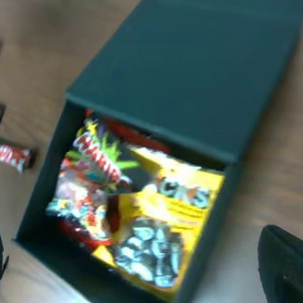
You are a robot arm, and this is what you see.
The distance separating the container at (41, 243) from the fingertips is 30.4 centimetres.
